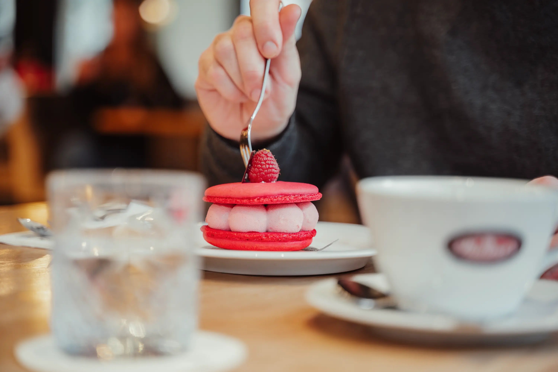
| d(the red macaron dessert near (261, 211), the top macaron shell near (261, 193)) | 1.7cm |
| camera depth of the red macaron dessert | 59.9cm |
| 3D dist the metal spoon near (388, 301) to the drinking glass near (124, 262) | 14.2cm |
